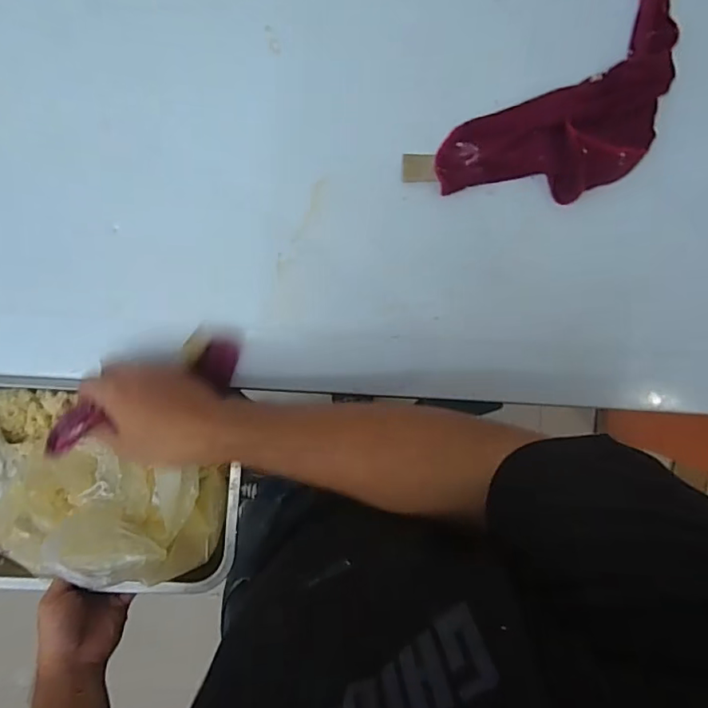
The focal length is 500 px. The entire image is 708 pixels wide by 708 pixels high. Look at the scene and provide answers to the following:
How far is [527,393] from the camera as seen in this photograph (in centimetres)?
46.5

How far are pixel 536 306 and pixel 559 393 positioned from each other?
0.263 feet

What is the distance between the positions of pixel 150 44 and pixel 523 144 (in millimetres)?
372

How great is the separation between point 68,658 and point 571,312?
56.2 centimetres

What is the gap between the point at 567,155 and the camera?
45.0 cm

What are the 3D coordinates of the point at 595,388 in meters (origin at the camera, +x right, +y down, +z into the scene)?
(0.210, 0.028, 0.441)

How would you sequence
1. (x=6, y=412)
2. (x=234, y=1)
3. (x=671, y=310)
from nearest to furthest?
(x=234, y=1)
(x=6, y=412)
(x=671, y=310)

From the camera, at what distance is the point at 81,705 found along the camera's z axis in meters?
0.469

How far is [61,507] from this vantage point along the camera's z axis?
1.824 ft

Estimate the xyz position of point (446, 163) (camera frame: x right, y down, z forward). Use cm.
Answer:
(8.9, -18.3, 46.8)

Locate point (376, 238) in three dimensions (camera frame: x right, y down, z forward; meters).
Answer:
(0.023, -0.117, 0.493)

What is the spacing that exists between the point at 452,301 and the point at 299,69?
0.872 ft

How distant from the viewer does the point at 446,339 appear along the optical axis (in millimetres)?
493

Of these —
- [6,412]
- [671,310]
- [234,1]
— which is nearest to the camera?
[234,1]

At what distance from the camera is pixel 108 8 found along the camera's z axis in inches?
18.29

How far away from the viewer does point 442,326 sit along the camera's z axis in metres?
0.494

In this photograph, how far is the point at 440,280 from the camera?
0.489 metres

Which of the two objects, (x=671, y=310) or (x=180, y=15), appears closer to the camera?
(x=180, y=15)

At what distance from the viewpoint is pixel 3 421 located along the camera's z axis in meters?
0.554

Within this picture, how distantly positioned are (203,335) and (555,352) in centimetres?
31.6

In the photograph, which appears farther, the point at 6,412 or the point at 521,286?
the point at 6,412

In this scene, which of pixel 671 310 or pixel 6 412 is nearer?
pixel 6 412

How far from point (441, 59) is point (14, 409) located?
57.4 cm
